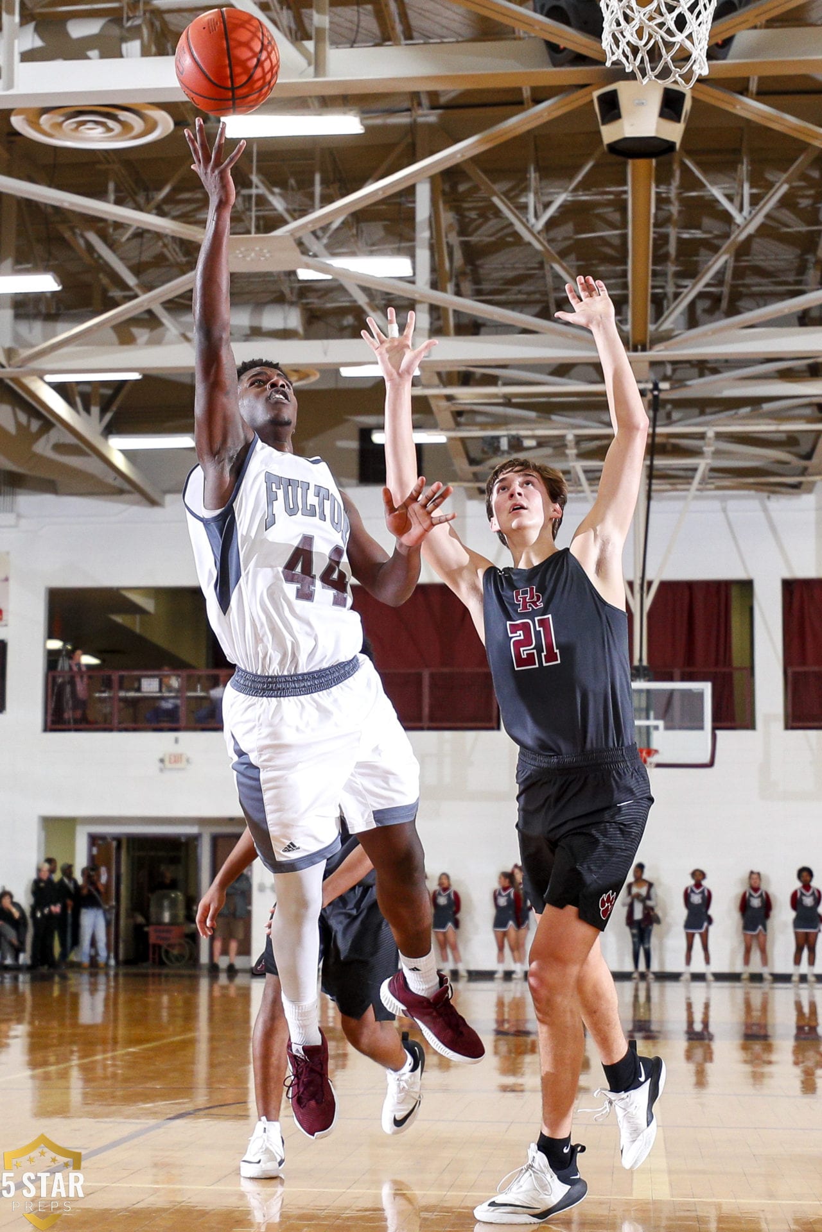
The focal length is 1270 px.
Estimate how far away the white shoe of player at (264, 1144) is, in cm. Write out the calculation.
Endpoints: (262, 1117), (262, 1179)
Real size ≈ 23.2 cm
Apparent size = 1179 - 1117 = 62 px
Depth = focal length × real size / apparent size = 1270 × 23.2 / 62 = 475.2 cm
